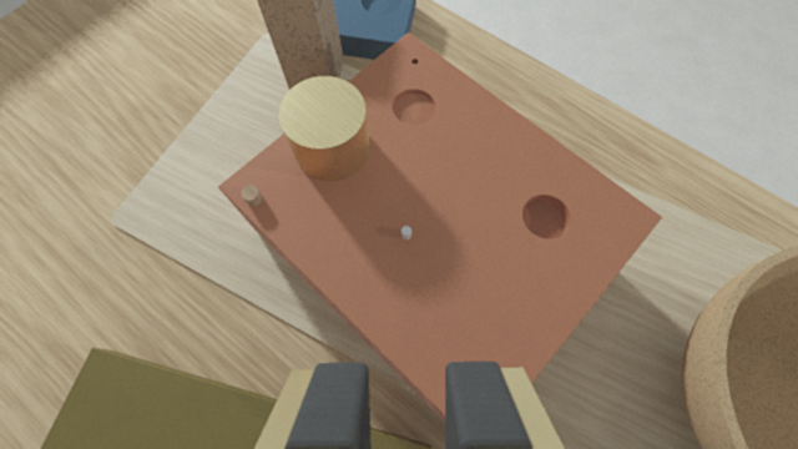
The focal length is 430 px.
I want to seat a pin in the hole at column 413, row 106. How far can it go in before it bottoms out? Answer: 0.4 centimeters
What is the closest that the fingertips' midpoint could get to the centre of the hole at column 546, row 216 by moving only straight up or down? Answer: 12.2 centimeters
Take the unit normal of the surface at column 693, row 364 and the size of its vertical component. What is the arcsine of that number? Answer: 14°
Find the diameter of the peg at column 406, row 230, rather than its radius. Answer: 0.5 centimeters
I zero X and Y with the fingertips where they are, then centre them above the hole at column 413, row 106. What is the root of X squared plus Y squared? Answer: 16.5 centimeters
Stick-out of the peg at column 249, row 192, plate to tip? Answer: 0.8 centimeters
